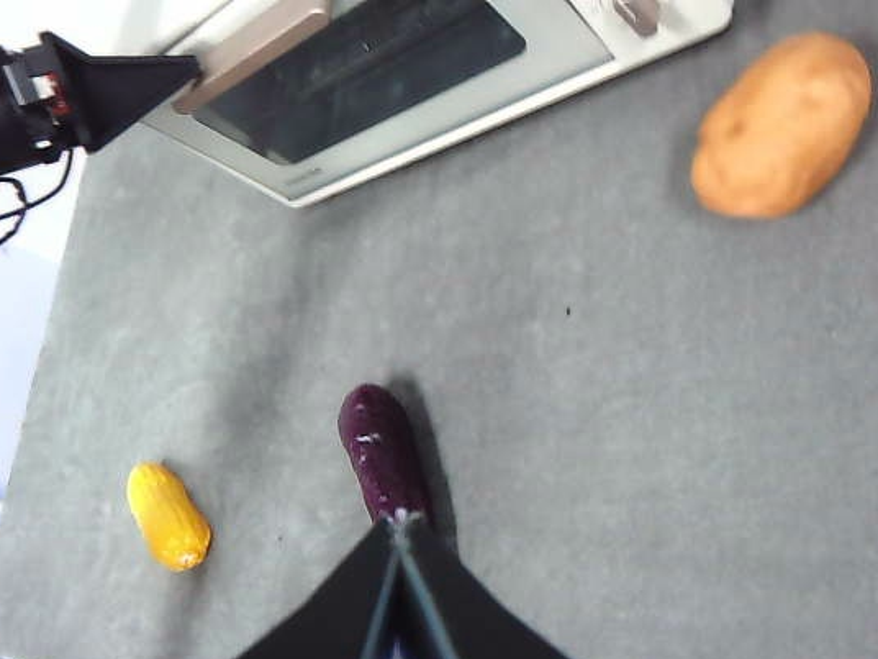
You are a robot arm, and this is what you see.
Give the distance from the end effector fingertips to the potato at <777, 138>. (Unit: millimeters) A rough figure will do. 300 mm
